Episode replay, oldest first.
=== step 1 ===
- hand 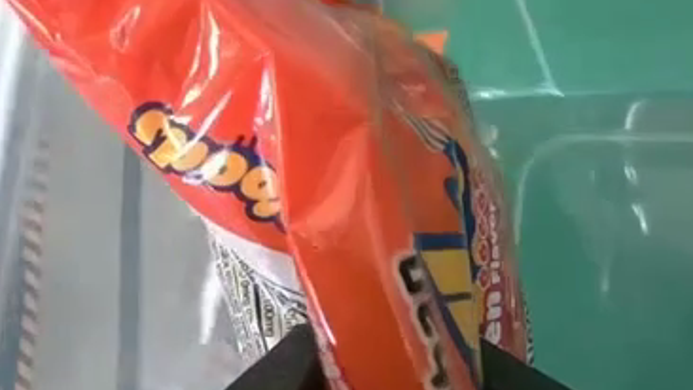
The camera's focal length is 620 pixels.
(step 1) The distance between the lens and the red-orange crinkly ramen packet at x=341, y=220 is 0.07 m.
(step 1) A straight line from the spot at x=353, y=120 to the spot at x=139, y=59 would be 0.03 m long.
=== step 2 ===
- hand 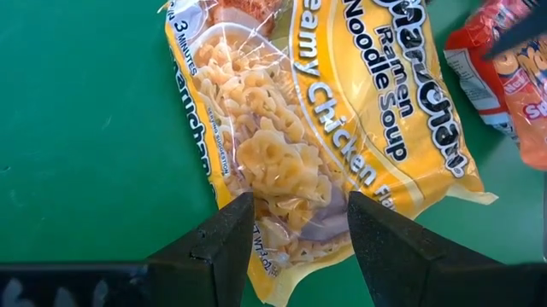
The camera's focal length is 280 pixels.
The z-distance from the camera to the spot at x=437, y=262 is 0.06 m.
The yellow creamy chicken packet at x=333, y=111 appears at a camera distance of 0.12 m.
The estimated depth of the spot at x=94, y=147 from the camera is 0.11 m.
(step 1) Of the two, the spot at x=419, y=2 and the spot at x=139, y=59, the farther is the spot at x=419, y=2.
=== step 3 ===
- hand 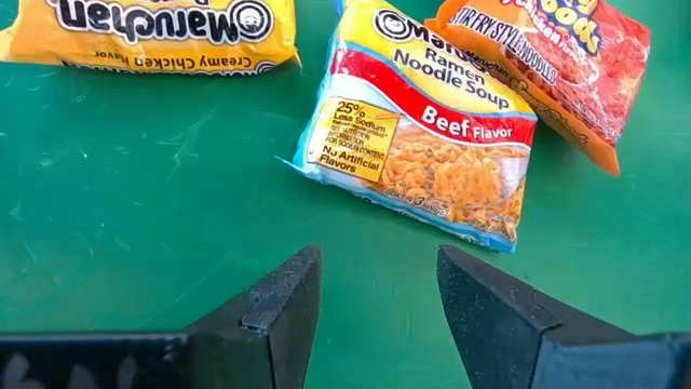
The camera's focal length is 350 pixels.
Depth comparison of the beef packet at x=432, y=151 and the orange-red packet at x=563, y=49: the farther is the orange-red packet.
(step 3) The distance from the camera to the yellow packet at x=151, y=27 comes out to 0.17 m.
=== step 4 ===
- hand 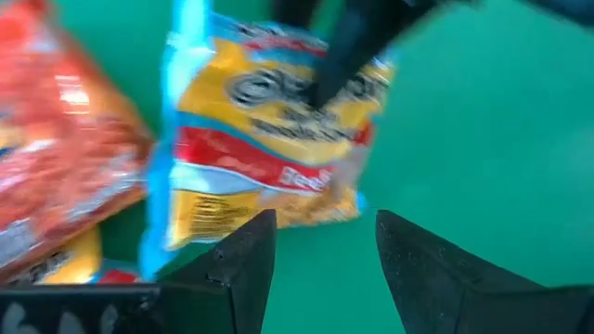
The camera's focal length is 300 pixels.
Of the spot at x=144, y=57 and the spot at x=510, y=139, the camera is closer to the spot at x=144, y=57.
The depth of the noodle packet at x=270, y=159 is 0.14 m.
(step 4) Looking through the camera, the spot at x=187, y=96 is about 0.11 m away.
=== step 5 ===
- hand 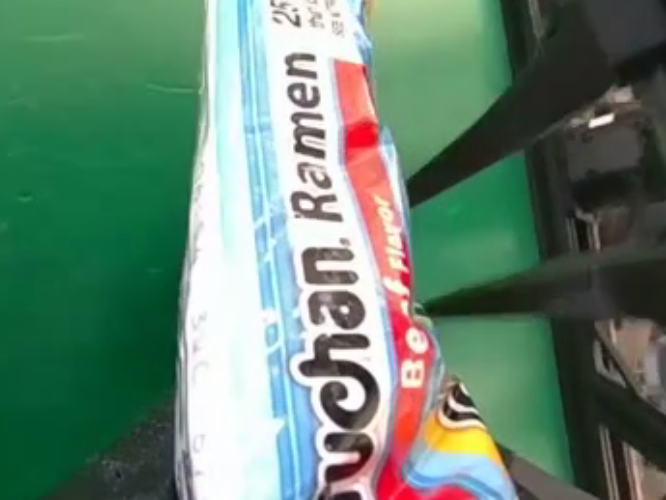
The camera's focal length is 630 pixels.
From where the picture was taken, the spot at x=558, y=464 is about 0.37 m away.
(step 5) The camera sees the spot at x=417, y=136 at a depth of 0.28 m.
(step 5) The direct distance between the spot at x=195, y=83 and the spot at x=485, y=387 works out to 0.20 m.
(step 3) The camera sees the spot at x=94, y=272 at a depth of 0.16 m.
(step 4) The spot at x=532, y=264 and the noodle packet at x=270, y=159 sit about 0.23 m from each other.
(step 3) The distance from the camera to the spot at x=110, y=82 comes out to 0.18 m.
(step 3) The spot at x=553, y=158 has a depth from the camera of 0.23 m.
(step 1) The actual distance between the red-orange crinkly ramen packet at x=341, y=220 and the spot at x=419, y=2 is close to 0.18 m.
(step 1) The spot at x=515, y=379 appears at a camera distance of 0.08 m.
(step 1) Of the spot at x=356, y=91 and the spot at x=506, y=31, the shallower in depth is the spot at x=356, y=91.
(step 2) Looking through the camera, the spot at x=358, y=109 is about 0.12 m away.
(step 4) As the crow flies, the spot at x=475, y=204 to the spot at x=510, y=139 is 0.06 m.
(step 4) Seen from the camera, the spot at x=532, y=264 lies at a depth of 0.24 m.
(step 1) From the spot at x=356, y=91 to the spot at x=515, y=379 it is 0.04 m.
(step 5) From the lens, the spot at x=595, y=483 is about 0.38 m away.
